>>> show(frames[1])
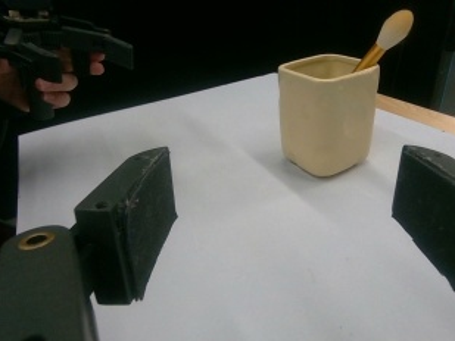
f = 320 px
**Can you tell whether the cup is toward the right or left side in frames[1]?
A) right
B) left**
A

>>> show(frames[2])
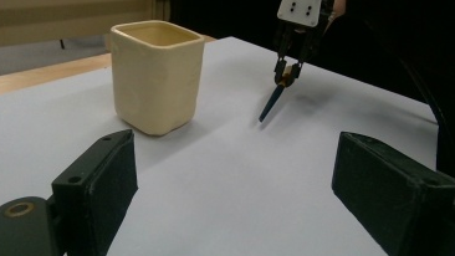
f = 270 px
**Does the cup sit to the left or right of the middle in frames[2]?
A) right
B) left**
B

